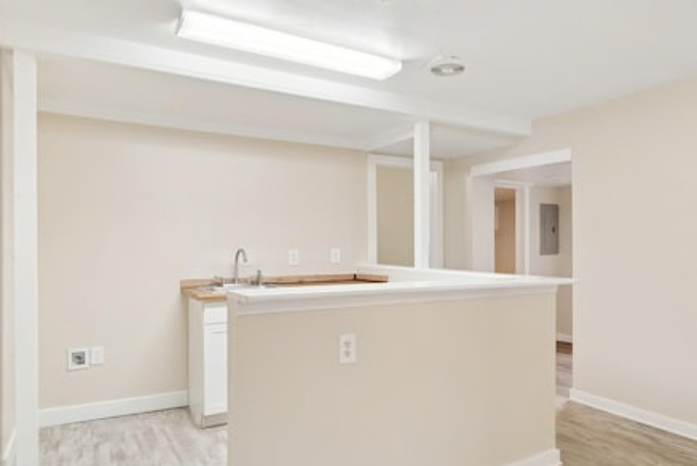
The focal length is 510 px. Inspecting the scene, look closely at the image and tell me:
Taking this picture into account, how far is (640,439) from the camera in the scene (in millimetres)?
2987

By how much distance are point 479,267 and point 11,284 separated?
3.92m

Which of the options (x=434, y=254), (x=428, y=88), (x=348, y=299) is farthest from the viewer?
(x=434, y=254)

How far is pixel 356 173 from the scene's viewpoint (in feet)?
15.8

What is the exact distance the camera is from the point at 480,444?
242 cm

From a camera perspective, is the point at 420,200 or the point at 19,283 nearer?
the point at 19,283

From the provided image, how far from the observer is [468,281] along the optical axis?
2.65 meters

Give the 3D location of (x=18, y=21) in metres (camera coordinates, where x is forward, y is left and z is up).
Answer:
(2.57, 1.55, 0.99)

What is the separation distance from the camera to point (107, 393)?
12.2ft

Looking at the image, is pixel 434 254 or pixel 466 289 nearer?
pixel 466 289

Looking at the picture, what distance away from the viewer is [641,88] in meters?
3.29

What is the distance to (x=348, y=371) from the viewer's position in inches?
82.0

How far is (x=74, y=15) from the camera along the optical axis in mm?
2504

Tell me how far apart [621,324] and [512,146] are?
185 centimetres

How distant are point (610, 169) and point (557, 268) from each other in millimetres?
2980

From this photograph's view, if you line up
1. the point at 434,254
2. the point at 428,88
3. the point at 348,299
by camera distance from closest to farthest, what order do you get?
1. the point at 348,299
2. the point at 428,88
3. the point at 434,254

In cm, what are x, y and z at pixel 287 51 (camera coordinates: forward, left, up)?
(271, 31, 94)

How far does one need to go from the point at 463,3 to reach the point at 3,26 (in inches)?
84.5

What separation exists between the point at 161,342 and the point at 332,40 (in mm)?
2551

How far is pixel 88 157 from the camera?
3719 millimetres

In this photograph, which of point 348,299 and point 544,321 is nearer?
point 348,299

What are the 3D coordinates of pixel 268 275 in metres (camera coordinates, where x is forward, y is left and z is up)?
(4.33, 0.66, -0.36)

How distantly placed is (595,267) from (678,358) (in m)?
0.85
